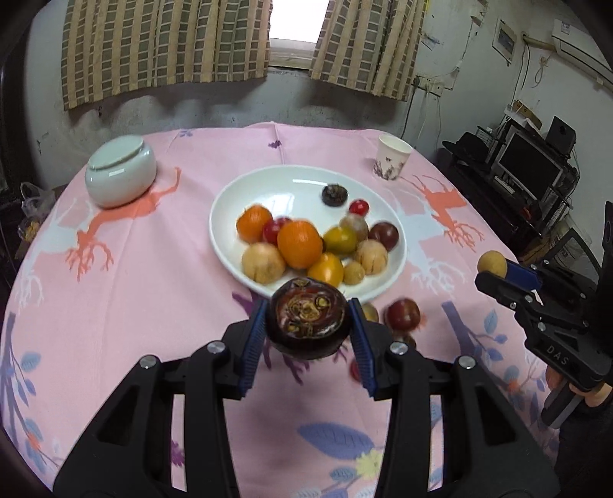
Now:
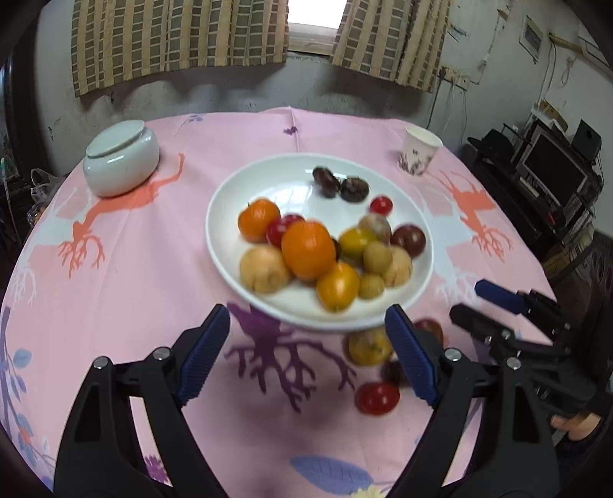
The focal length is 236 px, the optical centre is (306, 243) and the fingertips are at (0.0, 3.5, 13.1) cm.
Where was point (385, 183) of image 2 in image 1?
[361, 188]
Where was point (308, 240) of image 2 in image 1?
[301, 235]
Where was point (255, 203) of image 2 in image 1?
[251, 209]
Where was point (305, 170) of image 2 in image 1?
[291, 179]
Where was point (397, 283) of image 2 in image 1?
[375, 271]
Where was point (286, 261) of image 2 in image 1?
[282, 254]
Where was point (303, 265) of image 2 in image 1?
[297, 256]
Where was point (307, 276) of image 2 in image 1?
[300, 266]
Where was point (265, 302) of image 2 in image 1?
[268, 289]
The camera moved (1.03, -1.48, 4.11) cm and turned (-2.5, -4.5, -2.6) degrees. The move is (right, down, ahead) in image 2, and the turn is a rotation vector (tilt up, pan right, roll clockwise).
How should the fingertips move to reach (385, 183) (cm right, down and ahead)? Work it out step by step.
In image 1: (361, 188)
Lens distortion: small
Corrected for the turn = (361, 188) rotated by (2.5, 4.5, 2.6) degrees = (384, 179)
Parallax in y = 179 - 183 = -4 px, too small to triangulate
Estimated depth ≈ 31.5 cm
Right of the camera ≈ 11.2 cm
Down from the camera ≈ -8.5 cm
From the fingertips = (right, down, depth) - fingertips = (11.2, -8.5, 31.5) - (0.0, 3.5, 13.1) = (11.2, -12.0, 18.4) cm
Would the fingertips close on that exact spot? no
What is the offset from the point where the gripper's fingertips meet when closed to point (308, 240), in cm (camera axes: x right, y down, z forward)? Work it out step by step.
In image 1: (301, 235)
Lens distortion: small
Corrected for the turn = (301, 235) rotated by (2.5, 4.5, 2.6) degrees = (320, 225)
Parallax in y = 225 - 240 = -15 px
Pixels from centre = 225 - 243 = -18 px
Depth = (focal length · move down - pixels from centre · move ahead) / parallax = (236 · (-1.48) - (-18) · 4.11) / (-15) = (-349.28 - (-73.98)) / (-15) = -275.3 / (-15) = 18.4 cm
Right of the camera = (x - centre x) · depth / focal length = (308 - 306) · 18.4 / 236 = 0.2 cm
Down from the camera = (y - centre y) · depth / focal length = (240 - 243) · 18.4 / 236 = -0.2 cm
From the fingertips = (right, down, depth) - fingertips = (0.2, -0.2, 18.4) - (0.0, 3.5, 13.1) = (0.2, -3.7, 5.3) cm
Would the fingertips close on that exact spot? no
